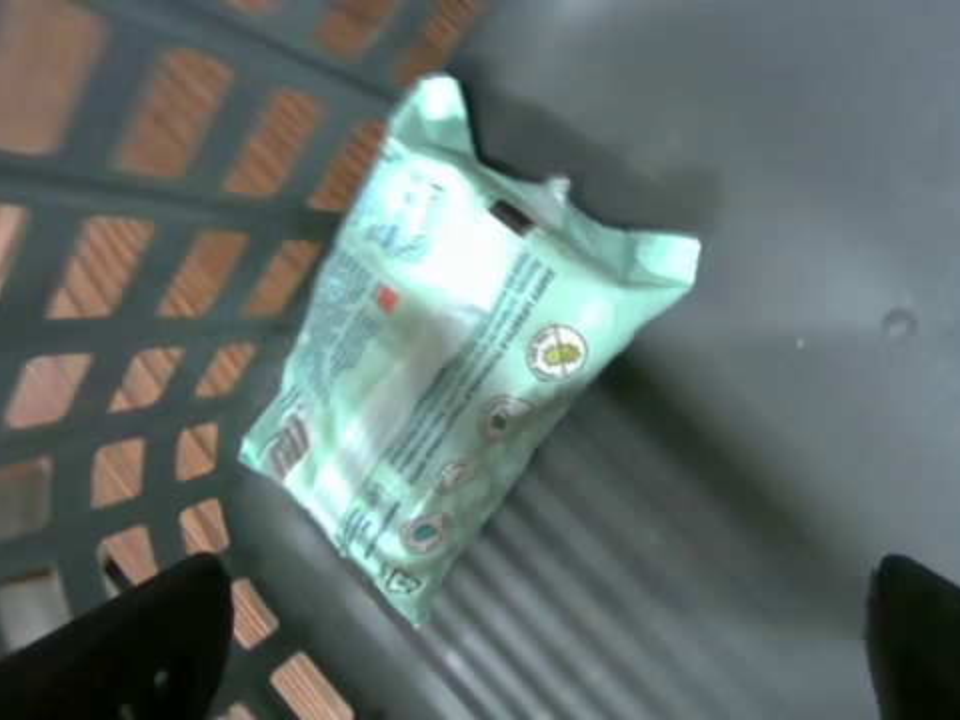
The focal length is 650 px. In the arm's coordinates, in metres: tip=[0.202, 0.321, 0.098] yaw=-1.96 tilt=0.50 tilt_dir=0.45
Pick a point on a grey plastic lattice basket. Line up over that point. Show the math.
Grey plastic lattice basket: pixel (69, 183)
Spot straight below the gripper: (651, 458)
Offset right in the image ≈ -0.081 m
Offset up in the image ≈ 0.061 m
Image right, in the arm's axes = (cos(yaw), sin(yaw)) = (cos(-1.96), sin(-1.96)) = (-0.379, -0.925)
Image up, in the arm's axes = (-sin(yaw), cos(yaw)) = (0.925, -0.379)
Move = offset right · image right + offset up · image up = -0.081 · (-0.379, -0.925) + 0.061 · (0.925, -0.379) = (0.087, 0.052) m
Goal = tip + move = (0.202, 0.321) + (0.087, 0.052) = (0.289, 0.373) m
Length of the move = √(0.087² + 0.052²) = 0.101 m
Lined up to begin with (within 0.02 m)? 0.101 ≥ 0.02, so no
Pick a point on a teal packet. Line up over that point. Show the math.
Teal packet: pixel (487, 297)
Spot straight below the gripper: (651, 458)
Offset right in the image ≈ -0.031 m
Offset up in the image ≈ 0.040 m
Image right, in the arm's axes = (cos(yaw), sin(yaw)) = (cos(-1.96), sin(-1.96)) = (-0.379, -0.925)
Image up, in the arm's axes = (-sin(yaw), cos(yaw)) = (0.925, -0.379)
Move = offset right · image right + offset up · image up = -0.031 · (-0.379, -0.925) + 0.040 · (0.925, -0.379) = (0.049, 0.014) m
Goal = tip + move = (0.202, 0.321) + (0.049, 0.014) = (0.251, 0.335) m
Length of the move = √(0.049² + 0.014²) = 0.051 m
Lined up to begin with (within 0.02 m)? 0.051 ≥ 0.02, so no
